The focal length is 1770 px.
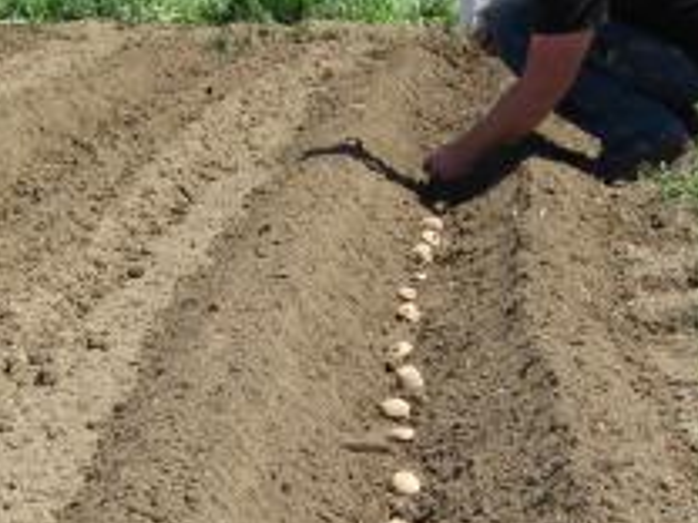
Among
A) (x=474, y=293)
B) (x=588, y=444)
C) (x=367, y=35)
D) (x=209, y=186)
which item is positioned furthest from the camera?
(x=367, y=35)

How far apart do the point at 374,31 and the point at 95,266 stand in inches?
145

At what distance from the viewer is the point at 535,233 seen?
5243 mm

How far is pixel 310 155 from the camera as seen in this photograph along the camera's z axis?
6222mm

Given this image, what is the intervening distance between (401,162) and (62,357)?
2064mm

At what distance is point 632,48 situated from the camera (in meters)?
5.88

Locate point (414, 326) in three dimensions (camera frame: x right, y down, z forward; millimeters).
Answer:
(182, 183, 4916)

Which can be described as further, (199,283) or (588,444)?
(199,283)

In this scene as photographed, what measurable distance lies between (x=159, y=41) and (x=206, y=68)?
24.4 inches

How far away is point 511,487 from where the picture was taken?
12.1 feet

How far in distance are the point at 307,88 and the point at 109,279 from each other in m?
2.53

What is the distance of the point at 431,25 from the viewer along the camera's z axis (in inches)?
345

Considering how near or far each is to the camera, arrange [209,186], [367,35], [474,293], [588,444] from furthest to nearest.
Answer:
[367,35] → [209,186] → [474,293] → [588,444]

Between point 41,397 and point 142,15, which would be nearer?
point 41,397

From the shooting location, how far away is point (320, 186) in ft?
18.9

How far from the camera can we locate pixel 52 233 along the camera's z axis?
5.63 meters

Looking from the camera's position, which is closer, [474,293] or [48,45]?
[474,293]

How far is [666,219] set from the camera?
5.61 m

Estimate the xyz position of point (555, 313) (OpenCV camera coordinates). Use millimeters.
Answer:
(535, 135, 4570)

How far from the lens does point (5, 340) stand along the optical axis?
15.4 ft

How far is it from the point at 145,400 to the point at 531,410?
0.91m

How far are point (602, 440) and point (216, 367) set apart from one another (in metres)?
0.98

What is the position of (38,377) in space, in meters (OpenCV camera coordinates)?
(-0.78, 0.29, 4.46)
